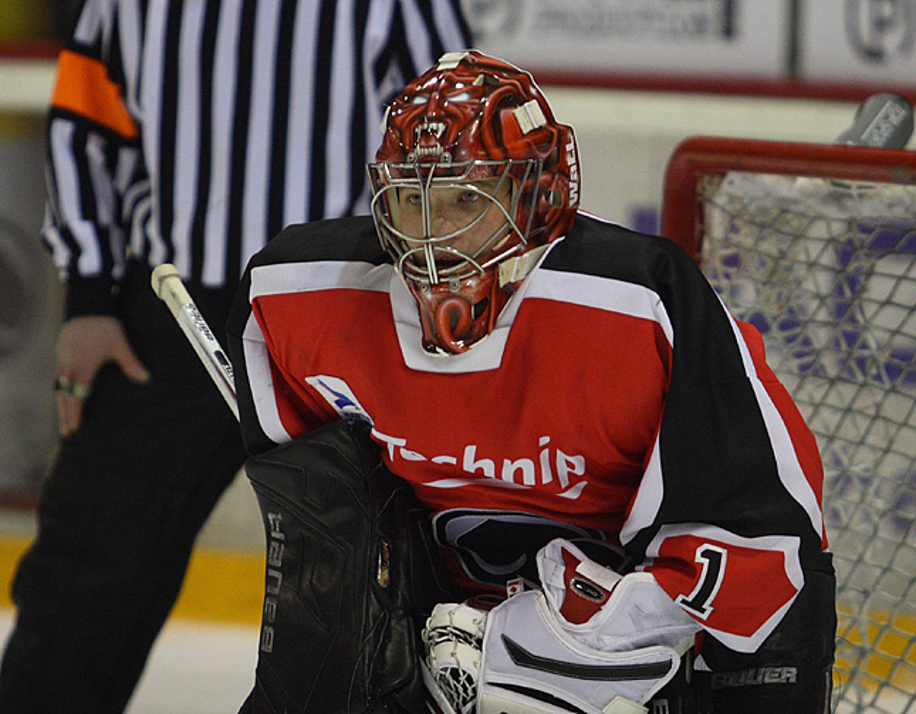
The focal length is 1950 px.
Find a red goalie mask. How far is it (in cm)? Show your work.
Pixel: (472, 190)
Edge pixels: (452, 352), (486, 57)
Apparent size = √((486 − 452)² + (352 − 57)²) = 297 px
Physical size ≈ 31.7 cm
Distance from the camera = focal length × physical size / apparent size = 1950 × 31.7 / 297 = 208.1 cm
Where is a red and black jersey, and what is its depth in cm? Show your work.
Pixel: (554, 410)
Edge pixels: (239, 295), (818, 508)
Apparent size = √((818 − 239)² + (508 − 295)²) = 617 px
Physical size ≈ 65.8 cm
Distance from the camera = focal length × physical size / apparent size = 1950 × 65.8 / 617 = 208.0 cm
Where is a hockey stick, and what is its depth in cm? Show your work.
Pixel: (196, 331)
Edge pixels: (158, 266), (237, 418)
Apparent size = √((237 − 158)² + (418 − 266)²) = 171 px
Physical size ≈ 20.4 cm
Distance from the camera = focal length × physical size / apparent size = 1950 × 20.4 / 171 = 232.6 cm
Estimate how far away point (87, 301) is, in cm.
279.0
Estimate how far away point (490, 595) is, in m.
2.230
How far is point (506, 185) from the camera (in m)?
2.076
